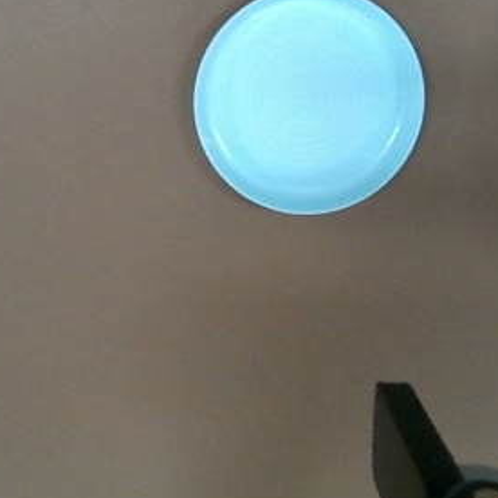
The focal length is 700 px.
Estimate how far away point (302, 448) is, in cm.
64.8
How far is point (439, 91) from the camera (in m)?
0.58
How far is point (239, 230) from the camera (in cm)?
60.7
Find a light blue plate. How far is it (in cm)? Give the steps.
Pixel: (311, 87)
Endpoints: (195, 100), (424, 100)
Span in pixels = 424 − 195 = 229 px
Actual span ≈ 18.6 cm
Depth = focal length × actual span / span in pixels = 700 × 18.6 / 229 = 56.9 cm
